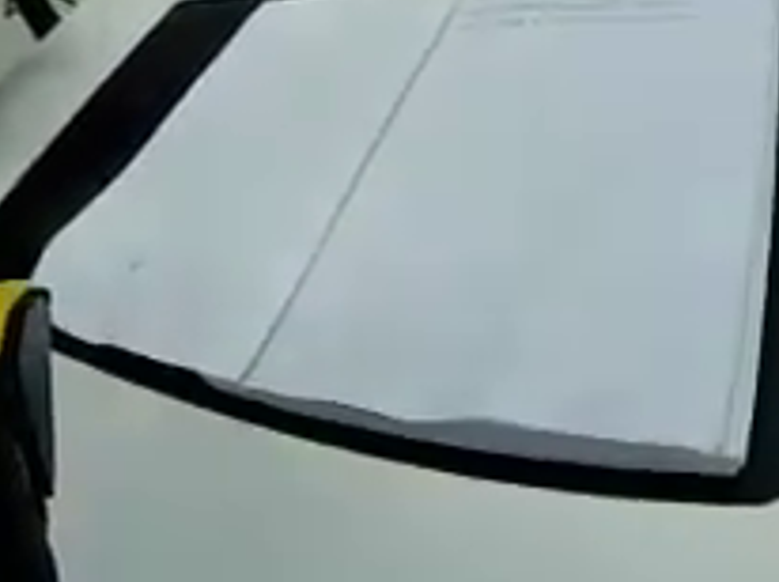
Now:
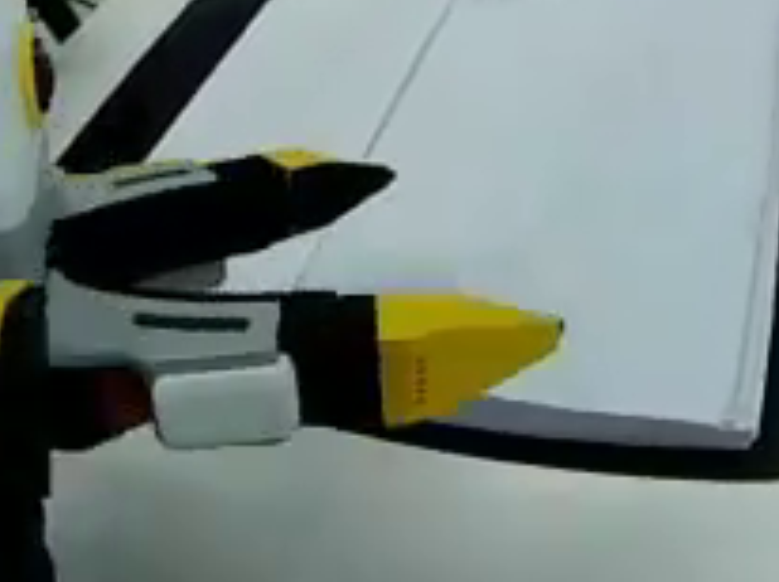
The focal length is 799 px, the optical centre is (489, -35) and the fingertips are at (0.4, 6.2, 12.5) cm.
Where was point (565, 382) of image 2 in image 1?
[556, 406]
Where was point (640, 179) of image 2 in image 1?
[631, 211]
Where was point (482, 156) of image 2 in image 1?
[472, 181]
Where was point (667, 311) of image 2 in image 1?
[656, 341]
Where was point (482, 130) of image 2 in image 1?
[473, 155]
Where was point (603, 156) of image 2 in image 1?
[594, 187]
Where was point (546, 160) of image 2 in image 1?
[537, 189]
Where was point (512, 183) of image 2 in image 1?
[503, 209]
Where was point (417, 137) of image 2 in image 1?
[409, 159]
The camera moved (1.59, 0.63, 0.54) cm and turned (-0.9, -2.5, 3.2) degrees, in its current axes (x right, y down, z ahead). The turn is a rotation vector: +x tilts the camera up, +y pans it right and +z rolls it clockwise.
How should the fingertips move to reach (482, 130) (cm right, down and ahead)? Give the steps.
Same point in image 1: (473, 155)
Lens distortion: small
Without the rotation = (473, 155) rotated by (0.9, 2.5, -3.2) degrees = (518, 141)
Parallax in x = 518 - 482 = 36 px
Pixels from centre = 518 - 489 = 29 px
Depth = (focal length * move right - pixels from centre * move ahead) / parallax = (799 * 1.59 - 29 * 0.54) / 36 = (1270.41 - 15.66) / 36 = 1254.75 / 36 = 34.9 cm
Right of the camera = (x - centre x) * depth / focal length = (482 - 489) * 34.9 / 799 = -0.3 cm
Down from the camera = (y - centre y) * depth / focal length = (130 - (-35)) * 34.9 / 799 = 7.2 cm
Offset = (right, down, depth) - fingertips = (-0.3, 7.2, 34.9) - (0.4, 6.2, 12.5) = (-0.7, 1.0, 22.4) cm
Between the fingers? no
